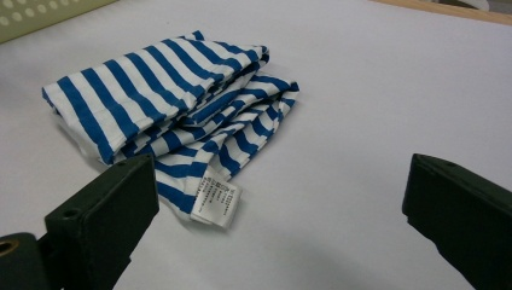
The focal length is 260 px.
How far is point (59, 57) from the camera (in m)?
0.293
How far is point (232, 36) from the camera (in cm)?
30.3
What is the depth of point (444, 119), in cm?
19.4
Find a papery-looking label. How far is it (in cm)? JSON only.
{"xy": [216, 203], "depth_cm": 14.6}
